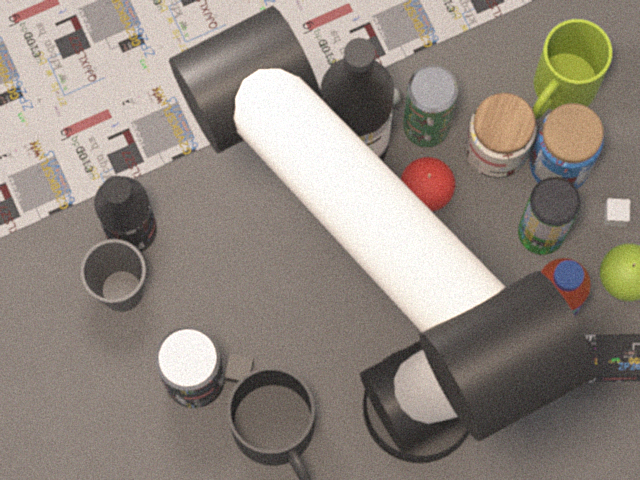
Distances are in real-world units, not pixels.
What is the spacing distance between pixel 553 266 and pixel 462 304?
578 millimetres

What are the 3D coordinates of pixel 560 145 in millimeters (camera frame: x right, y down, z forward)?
(252, -99, 2028)

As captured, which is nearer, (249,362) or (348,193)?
(348,193)

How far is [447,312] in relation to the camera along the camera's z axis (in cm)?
145.7

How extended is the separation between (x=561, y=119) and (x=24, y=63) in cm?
137.3

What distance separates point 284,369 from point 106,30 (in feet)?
4.355

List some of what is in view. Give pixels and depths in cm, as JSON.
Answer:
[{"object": "jar", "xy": [500, 135], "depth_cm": 205.6}, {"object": "can", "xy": [549, 215], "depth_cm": 200.0}]

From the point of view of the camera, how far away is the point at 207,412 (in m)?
2.085

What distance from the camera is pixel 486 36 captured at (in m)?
2.191

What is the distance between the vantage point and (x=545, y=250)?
2.103 m

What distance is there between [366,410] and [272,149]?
20.85 inches

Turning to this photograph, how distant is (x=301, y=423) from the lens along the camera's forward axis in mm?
2078

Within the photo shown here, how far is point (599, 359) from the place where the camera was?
2.065 metres

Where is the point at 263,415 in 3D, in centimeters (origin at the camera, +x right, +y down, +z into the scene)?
(-6.1, 18.9, 208.0)

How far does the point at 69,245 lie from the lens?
2131 mm

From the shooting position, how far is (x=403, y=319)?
6.923ft

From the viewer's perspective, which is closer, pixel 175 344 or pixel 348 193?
pixel 348 193
